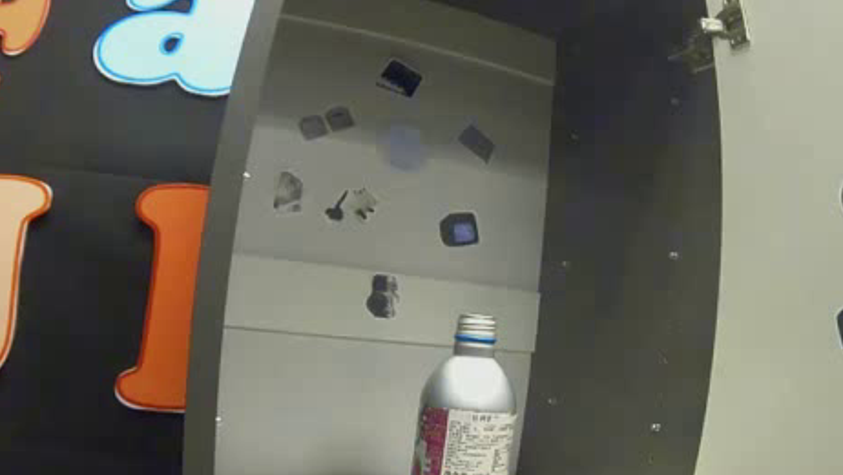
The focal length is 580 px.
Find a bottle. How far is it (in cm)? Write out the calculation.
Pixel: (464, 444)
Edge pixels: (415, 441), (510, 454)
Apparent size = √((510 - 415)² + (454 - 441)²) = 96 px
Actual size ≈ 6.2 cm
Distance = focal length · actual size / apparent size = 580 · 6.2 / 96 = 37.5 cm
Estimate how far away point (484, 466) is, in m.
0.356
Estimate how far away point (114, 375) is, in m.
0.617
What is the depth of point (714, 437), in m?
0.376
